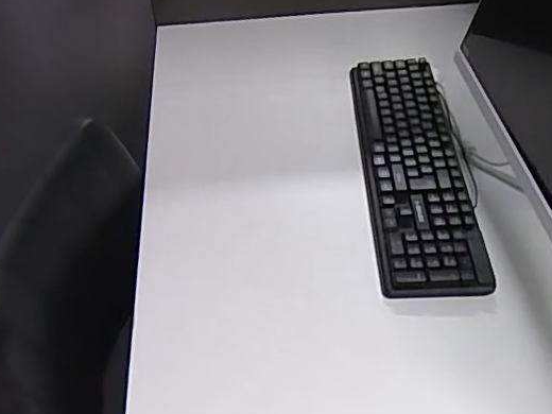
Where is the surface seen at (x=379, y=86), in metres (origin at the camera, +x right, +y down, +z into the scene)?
(0.159, -0.186, 0.924)

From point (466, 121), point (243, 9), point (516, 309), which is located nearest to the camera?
point (516, 309)

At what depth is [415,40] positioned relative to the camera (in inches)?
35.97

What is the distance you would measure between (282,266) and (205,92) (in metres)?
0.46

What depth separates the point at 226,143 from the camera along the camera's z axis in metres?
1.12

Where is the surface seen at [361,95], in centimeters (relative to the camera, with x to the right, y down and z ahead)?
(13.3, -17.5, 93.4)

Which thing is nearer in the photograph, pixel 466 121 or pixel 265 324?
pixel 265 324

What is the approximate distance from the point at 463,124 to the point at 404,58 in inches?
5.45

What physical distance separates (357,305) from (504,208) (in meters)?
0.24

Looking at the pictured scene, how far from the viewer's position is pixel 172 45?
1.10 m

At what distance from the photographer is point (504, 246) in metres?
0.73

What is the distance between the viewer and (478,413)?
0.64 meters

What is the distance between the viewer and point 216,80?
3.540 ft

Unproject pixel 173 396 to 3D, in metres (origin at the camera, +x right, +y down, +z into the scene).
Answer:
(-0.115, 0.210, 0.693)

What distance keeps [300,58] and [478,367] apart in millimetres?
544

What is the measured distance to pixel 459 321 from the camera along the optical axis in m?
0.69

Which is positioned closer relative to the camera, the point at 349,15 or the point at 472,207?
the point at 472,207

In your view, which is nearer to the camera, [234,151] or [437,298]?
[437,298]

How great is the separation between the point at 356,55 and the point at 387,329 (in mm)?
455

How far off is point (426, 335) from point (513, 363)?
9.2 centimetres

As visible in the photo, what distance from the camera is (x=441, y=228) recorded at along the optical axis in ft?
2.42

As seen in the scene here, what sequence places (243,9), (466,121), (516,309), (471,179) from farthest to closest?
(243,9) > (466,121) > (471,179) > (516,309)

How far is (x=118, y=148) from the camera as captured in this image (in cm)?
81.1
